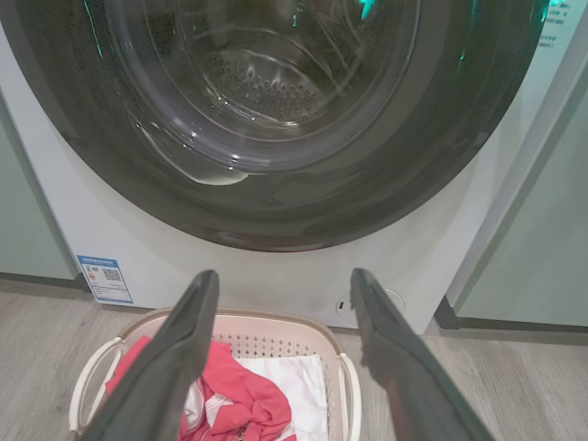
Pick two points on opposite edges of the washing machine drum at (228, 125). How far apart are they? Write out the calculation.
Real span ≈ 45.6 cm
Opposite edges: (55, 125), (495, 125)
Span in pixels = 495 - 55 = 440 px
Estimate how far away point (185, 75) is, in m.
0.38
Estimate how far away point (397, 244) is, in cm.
48.2
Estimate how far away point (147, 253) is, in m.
0.53
